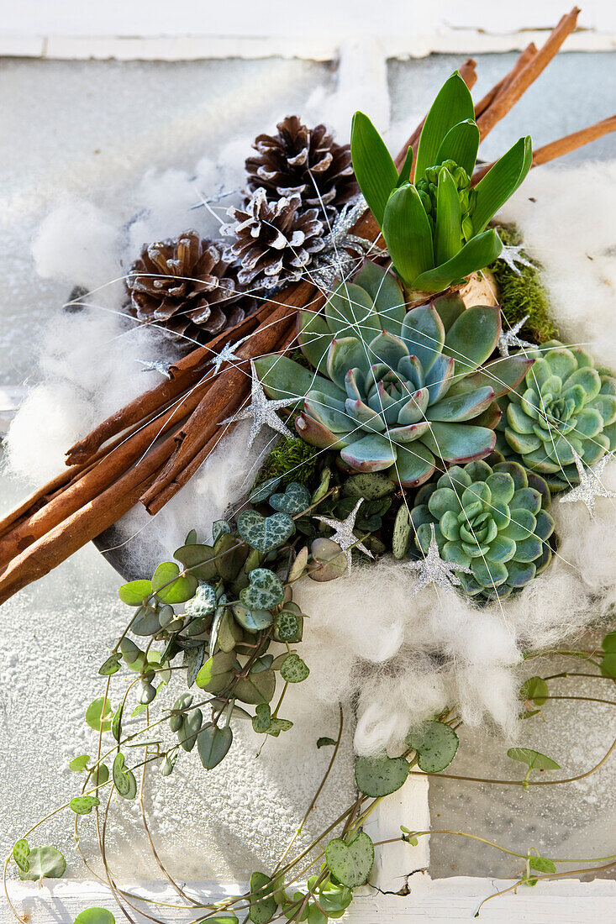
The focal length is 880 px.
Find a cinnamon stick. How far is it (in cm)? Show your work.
Location: (165, 390)
Endpoints: (66, 464), (272, 305)
Size in the image = √((272 − 66)² + (464 − 305)²) = 260 px
Actual size ≈ 11.9 cm
Depth = focal length × actual size / size in the image = 880 × 11.9 / 260 = 40.3 cm
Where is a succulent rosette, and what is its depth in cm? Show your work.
Location: (397, 379)
Endpoints: (255, 362), (513, 387)
Size in the image = √((513 − 255)² + (387 − 362)²) = 259 px
Actual size ≈ 11.5 cm
Depth = focal length × actual size / size in the image = 880 × 11.5 / 259 = 39.1 cm
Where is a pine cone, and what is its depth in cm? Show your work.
Location: (186, 288)
Endpoints: (134, 264), (245, 315)
Size in the image = √((245 − 134)² + (315 − 264)²) = 122 px
Actual size ≈ 5.9 cm
Depth = focal length × actual size / size in the image = 880 × 5.9 / 122 = 42.6 cm
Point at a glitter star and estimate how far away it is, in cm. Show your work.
Location: (262, 412)
Endpoints: (250, 359), (265, 425)
Size in the image = √((265 − 250)² + (425 − 359)²) = 68 px
Actual size ≈ 3.0 cm
Depth = focal length × actual size / size in the image = 880 × 3.0 / 68 = 38.8 cm
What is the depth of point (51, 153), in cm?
54.1
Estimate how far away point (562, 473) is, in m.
0.41
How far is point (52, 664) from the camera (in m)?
0.45
